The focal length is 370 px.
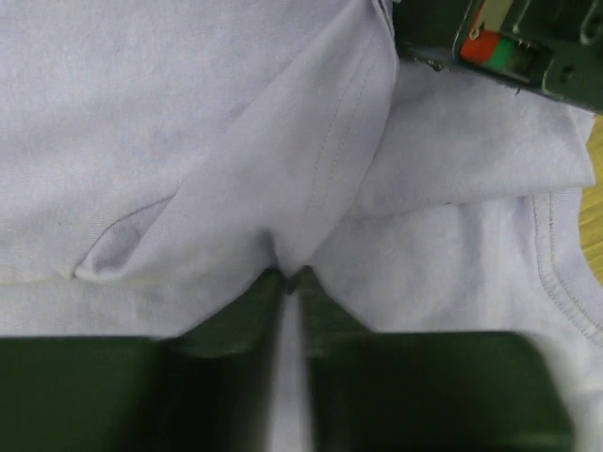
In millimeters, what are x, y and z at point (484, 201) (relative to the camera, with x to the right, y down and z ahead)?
(86, -14, 175)

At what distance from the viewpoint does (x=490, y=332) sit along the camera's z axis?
0.035 m

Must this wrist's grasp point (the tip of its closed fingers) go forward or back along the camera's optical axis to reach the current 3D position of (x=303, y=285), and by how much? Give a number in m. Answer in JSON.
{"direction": "back", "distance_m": 0.035}

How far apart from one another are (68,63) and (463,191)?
0.517 ft

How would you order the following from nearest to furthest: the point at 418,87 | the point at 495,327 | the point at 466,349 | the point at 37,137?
1. the point at 466,349
2. the point at 37,137
3. the point at 418,87
4. the point at 495,327

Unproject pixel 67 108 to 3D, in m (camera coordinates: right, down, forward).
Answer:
(-0.083, -0.043, 0.128)

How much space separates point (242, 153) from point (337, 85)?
0.045 meters

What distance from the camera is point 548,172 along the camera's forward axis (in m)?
0.159

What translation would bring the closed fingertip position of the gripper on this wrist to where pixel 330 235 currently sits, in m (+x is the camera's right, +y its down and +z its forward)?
(0.017, -0.014, 0.008)

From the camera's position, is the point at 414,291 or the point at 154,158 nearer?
the point at 154,158

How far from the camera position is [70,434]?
0.029 meters

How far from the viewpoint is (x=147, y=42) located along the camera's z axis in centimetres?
13.2

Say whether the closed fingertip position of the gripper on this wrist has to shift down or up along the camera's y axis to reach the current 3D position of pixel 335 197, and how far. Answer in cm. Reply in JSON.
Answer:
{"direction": "up", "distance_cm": 3.0}

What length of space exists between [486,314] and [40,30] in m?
0.219

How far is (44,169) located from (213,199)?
0.059m

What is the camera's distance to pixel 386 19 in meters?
0.133

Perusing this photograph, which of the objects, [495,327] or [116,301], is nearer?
[116,301]

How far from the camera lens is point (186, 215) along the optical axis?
13.6 centimetres

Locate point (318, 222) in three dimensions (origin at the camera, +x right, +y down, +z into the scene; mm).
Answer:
(6, -4, 152)

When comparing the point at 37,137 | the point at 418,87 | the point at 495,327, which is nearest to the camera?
the point at 37,137

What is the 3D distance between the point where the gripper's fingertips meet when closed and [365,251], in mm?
36

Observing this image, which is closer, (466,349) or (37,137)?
(466,349)

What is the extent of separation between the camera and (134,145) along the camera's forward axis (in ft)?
0.443

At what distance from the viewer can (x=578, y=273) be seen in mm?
192

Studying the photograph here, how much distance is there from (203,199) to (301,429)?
0.370 feet

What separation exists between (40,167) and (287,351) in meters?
0.118

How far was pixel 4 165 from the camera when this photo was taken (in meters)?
0.126
